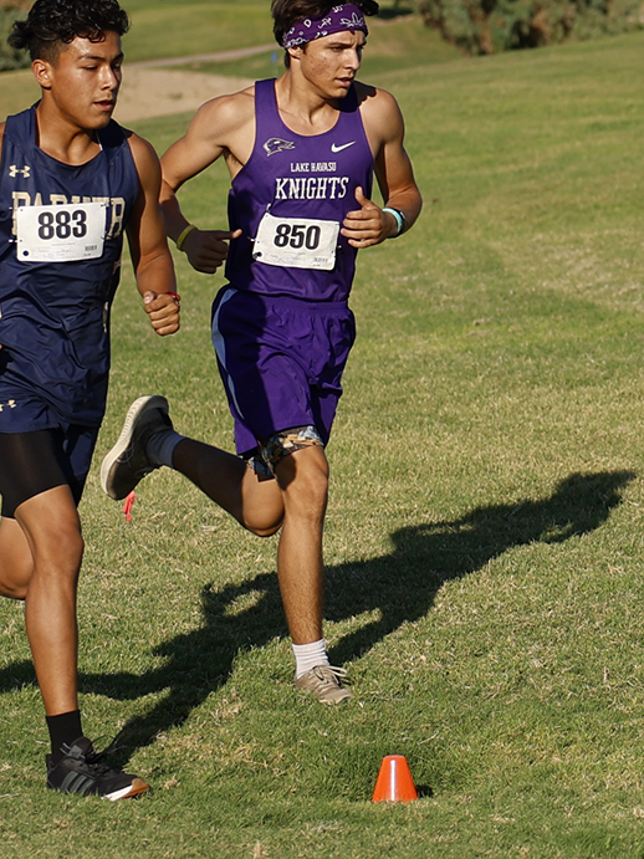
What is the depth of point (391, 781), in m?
8.875
